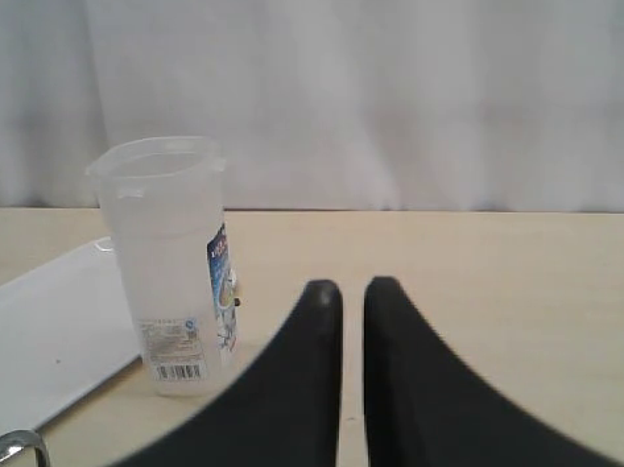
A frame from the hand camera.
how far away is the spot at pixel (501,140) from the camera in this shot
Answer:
~65.7 centimeters
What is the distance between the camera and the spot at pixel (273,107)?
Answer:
~68.8 centimeters
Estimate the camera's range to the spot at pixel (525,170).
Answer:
~66.8 centimeters
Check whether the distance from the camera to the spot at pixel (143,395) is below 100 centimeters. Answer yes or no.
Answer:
Yes
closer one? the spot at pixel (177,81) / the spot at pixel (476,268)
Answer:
The spot at pixel (476,268)
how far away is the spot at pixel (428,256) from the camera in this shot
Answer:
~61.2 centimeters
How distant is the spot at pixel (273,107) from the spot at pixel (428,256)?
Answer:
~23.0 centimeters
